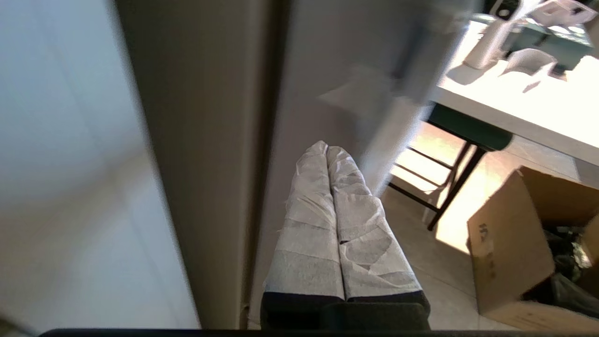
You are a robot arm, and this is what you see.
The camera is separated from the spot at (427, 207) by 152 cm.
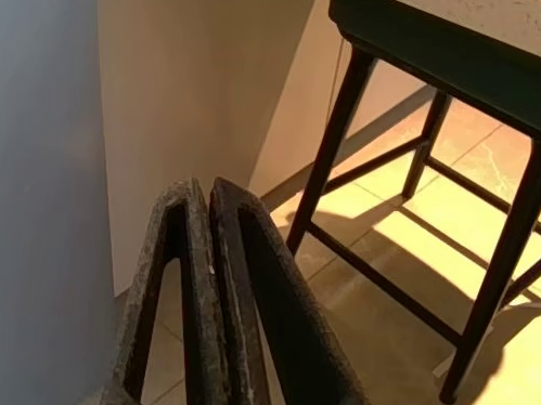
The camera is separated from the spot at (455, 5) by 54 cm.
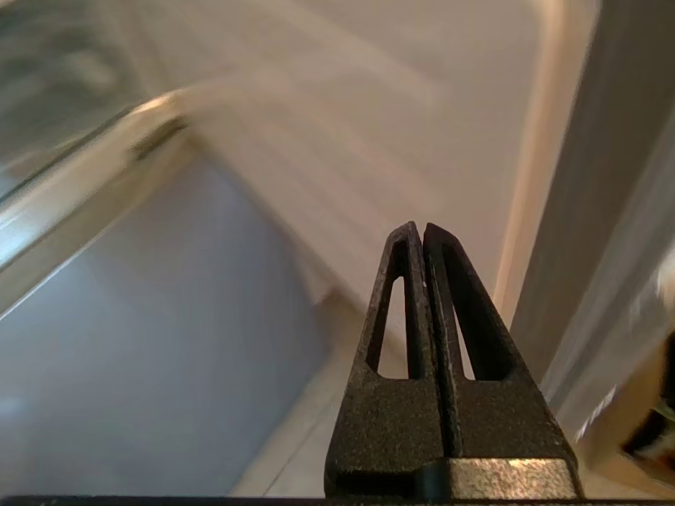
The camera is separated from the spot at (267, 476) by 114 cm.
